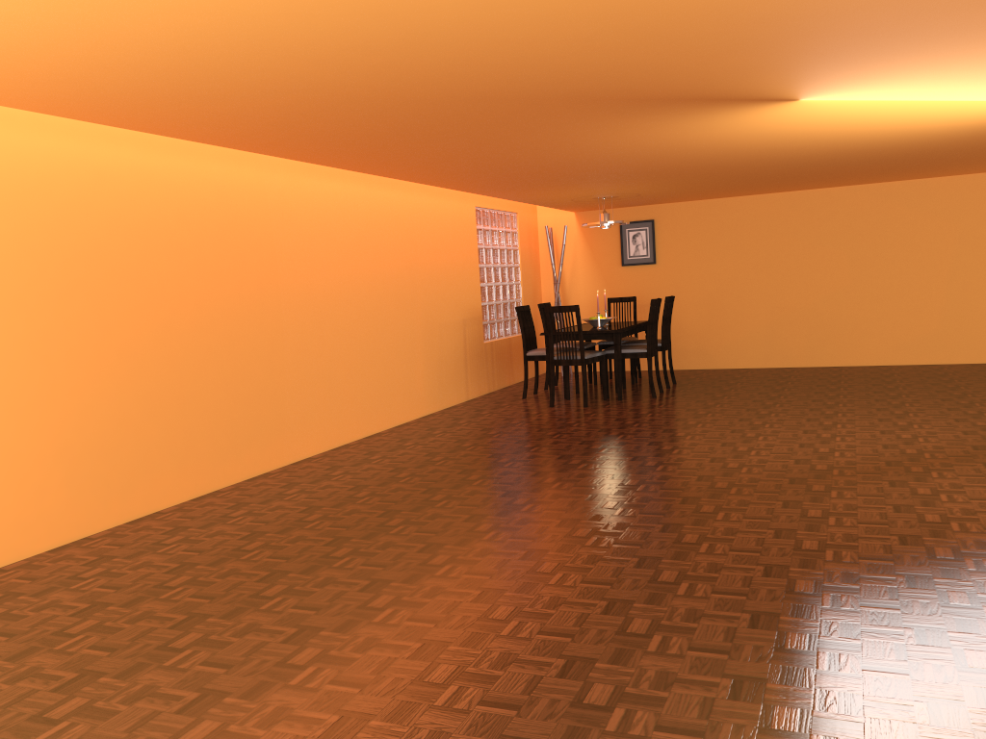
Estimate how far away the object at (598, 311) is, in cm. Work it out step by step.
Edges: (597, 290), (599, 327)
True size ≈ 30.9 cm
Size in pixels = √((599 − 597)² + (327 − 290)²) = 37 px
Focal length ≈ 850 px
Distance from the camera = focal length × true size ÷ size in pixels = 850 × 30.9 ÷ 37 = 709.9 cm
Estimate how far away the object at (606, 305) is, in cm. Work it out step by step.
Edges: (605, 289), (606, 318)
True size ≈ 25.9 cm
Size in pixels = √((606 − 605)² + (318 − 289)²) = 29 px
Distance from the camera = focal length × true size ÷ size in pixels = 850 × 25.9 ÷ 29 = 759.1 cm
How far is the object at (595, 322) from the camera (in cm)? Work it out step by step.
Edges: (581, 321), (612, 319)
True size ≈ 26.9 cm
Size in pixels = √((612 − 581)² + (321 − 319)²) = 31 px
Distance from the camera = focal length × true size ÷ size in pixels = 850 × 26.9 ÷ 31 = 737.6 cm
